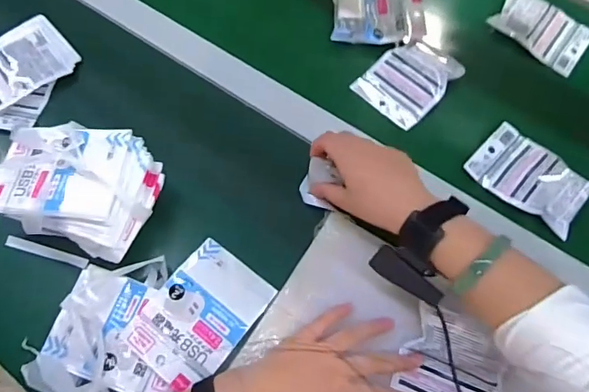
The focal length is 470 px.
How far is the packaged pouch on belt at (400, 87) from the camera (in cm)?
63.4
